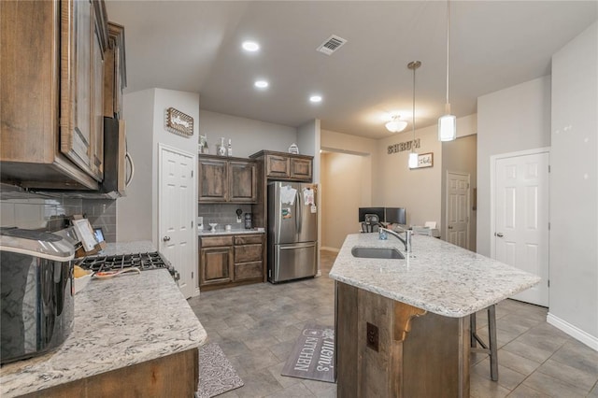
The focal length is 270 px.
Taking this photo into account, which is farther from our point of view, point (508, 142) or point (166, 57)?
point (508, 142)

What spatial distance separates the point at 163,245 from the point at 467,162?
5.95m

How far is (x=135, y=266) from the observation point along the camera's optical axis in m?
1.73

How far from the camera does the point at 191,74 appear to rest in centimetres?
314

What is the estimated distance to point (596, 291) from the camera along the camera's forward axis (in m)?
2.46

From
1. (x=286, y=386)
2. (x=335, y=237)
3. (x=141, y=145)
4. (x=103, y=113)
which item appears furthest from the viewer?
(x=335, y=237)

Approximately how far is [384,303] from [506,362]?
1836 mm

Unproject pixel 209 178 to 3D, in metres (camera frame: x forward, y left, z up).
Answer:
(4.28, 1.44, 0.32)

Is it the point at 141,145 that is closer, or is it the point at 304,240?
the point at 141,145

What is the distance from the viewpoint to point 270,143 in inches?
209

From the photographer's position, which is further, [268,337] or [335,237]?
[335,237]

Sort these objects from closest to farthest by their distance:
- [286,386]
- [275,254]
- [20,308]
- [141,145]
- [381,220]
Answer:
[20,308] → [286,386] → [141,145] → [275,254] → [381,220]

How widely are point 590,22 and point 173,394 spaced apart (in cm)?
418

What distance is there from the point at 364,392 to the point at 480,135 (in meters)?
4.18

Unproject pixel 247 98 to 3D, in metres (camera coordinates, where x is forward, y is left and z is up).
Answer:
(4.05, 0.79, 1.53)

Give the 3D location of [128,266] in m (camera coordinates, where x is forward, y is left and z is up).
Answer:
(1.74, 1.12, -0.45)

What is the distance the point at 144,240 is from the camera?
3.15 metres

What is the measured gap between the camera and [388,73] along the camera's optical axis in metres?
3.27

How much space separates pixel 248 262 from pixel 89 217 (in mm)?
2258

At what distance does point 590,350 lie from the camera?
2.41 metres

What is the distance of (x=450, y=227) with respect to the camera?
530cm

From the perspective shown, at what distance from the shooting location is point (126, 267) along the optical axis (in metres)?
1.71

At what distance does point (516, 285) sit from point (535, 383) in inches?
52.0
